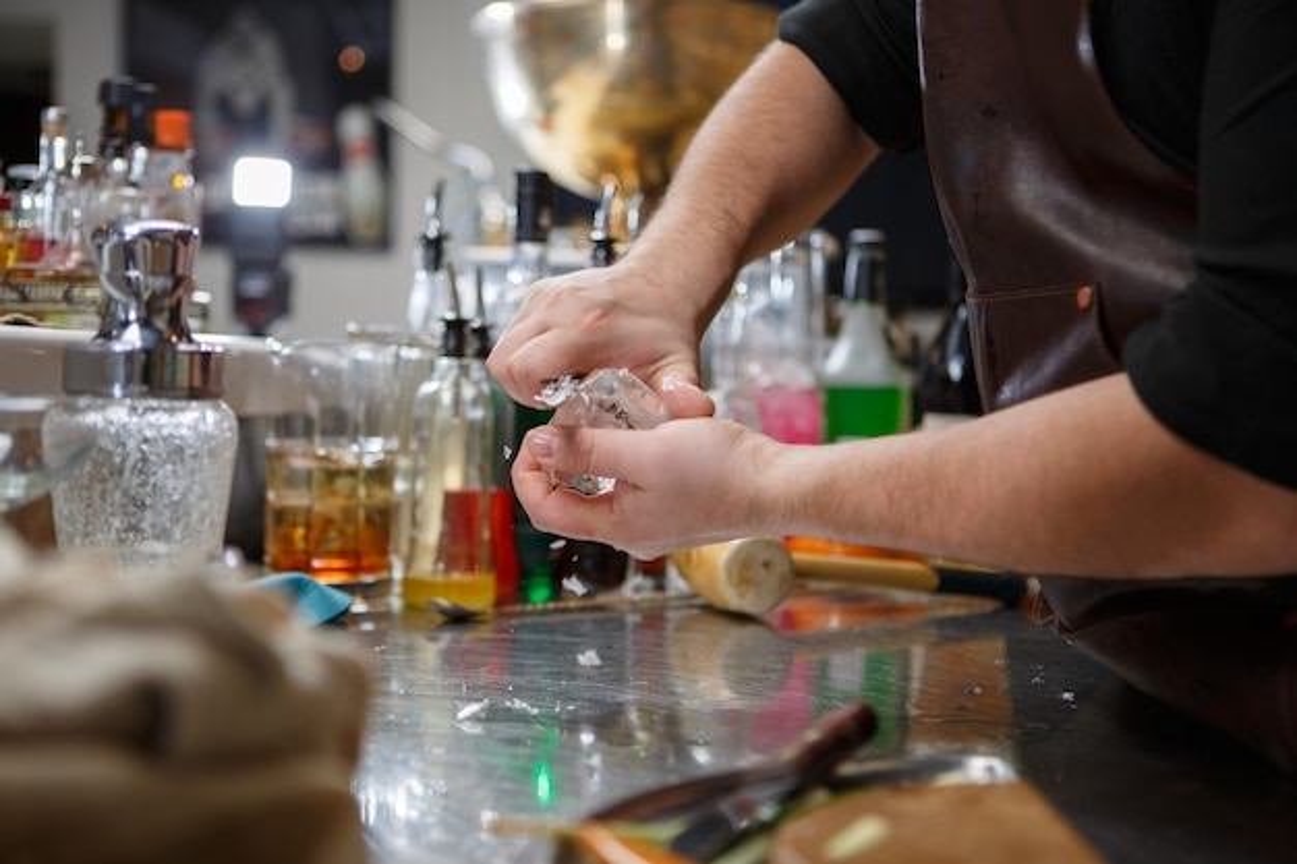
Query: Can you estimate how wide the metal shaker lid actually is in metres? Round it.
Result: 0.1 m.
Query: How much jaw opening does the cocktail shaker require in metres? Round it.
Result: 0.1 m.
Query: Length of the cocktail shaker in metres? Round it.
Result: 0.2 m.
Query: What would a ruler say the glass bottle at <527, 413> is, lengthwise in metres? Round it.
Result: 0.3 m.
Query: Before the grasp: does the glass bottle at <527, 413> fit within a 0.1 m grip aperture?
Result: Yep.
